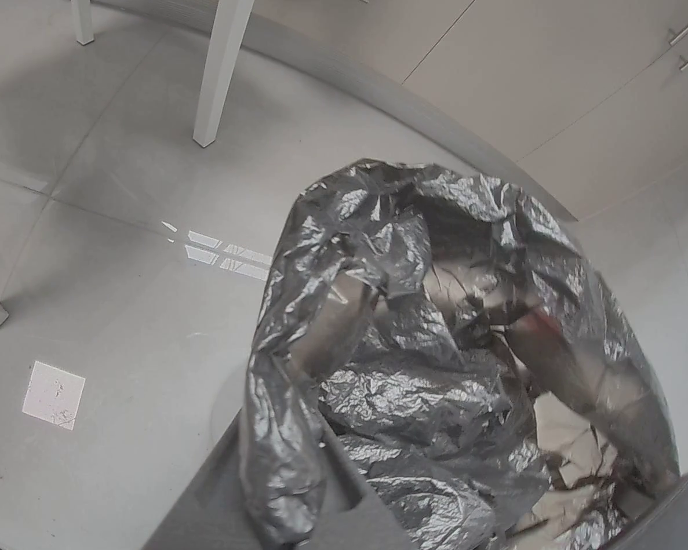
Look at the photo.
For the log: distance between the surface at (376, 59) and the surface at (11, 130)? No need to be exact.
637 millimetres
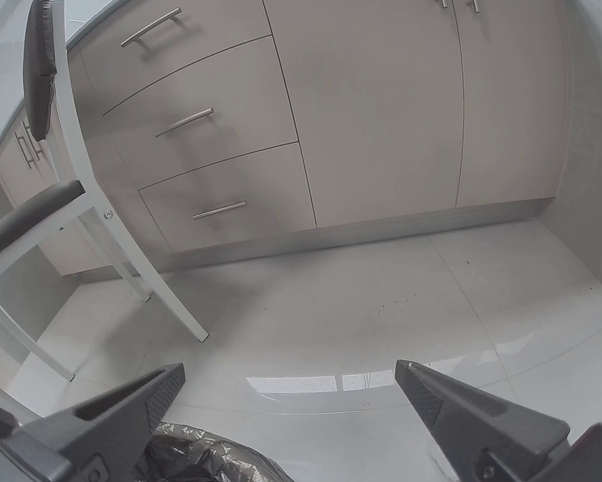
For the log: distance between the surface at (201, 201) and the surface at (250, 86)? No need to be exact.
303 millimetres
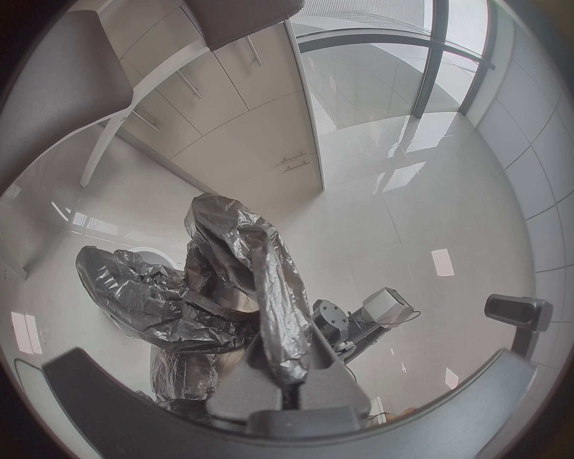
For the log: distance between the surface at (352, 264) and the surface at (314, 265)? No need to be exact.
263 millimetres
